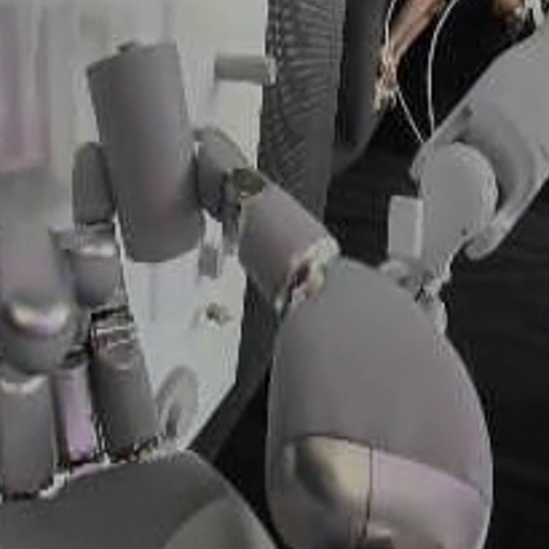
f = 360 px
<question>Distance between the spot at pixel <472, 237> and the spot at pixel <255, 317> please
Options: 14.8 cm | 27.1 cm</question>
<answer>27.1 cm</answer>
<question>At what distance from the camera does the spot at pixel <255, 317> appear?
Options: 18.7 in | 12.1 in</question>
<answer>18.7 in</answer>
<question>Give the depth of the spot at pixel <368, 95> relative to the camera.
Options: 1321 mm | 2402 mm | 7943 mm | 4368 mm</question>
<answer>1321 mm</answer>
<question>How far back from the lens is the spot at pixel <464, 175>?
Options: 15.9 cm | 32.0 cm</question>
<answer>32.0 cm</answer>
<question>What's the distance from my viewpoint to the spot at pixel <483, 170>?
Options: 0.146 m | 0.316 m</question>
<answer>0.316 m</answer>
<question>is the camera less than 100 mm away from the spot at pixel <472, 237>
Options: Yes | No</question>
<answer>No</answer>
